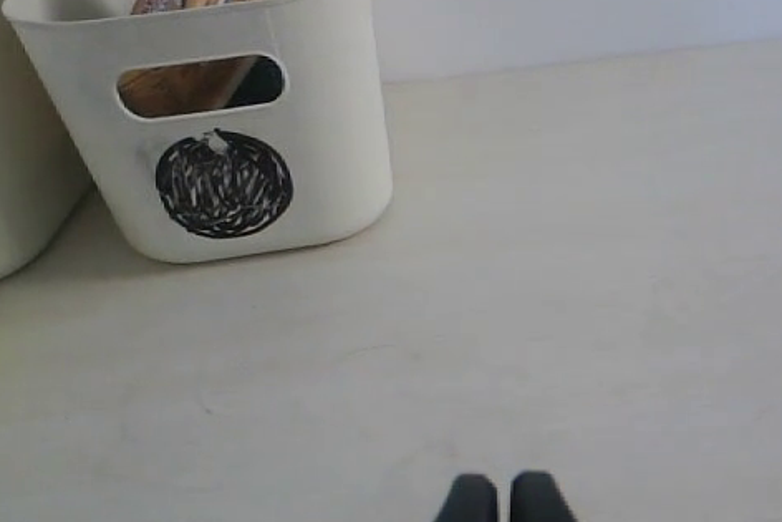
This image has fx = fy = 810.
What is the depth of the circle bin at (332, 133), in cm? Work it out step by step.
Physical span ≈ 15.8 cm
Edges: (59, 113), (378, 77)
Span in pixels = √((378 − 59)² + (113 − 77)²) = 321 px
Depth = focal length × physical span / span in pixels = 810 × 15.8 / 321 = 39.9 cm
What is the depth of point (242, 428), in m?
0.365
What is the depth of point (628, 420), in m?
0.352
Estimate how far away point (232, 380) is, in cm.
39.0
